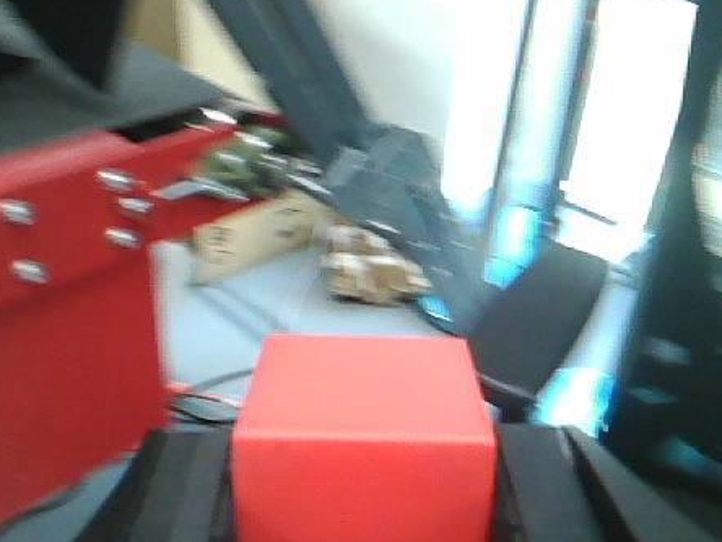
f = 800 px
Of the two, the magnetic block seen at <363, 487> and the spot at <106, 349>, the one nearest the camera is the magnetic block seen at <363, 487>.
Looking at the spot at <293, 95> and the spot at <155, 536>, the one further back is the spot at <293, 95>.
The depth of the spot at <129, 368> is 82.2 cm.
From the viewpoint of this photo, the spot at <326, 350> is 12.5 cm away.
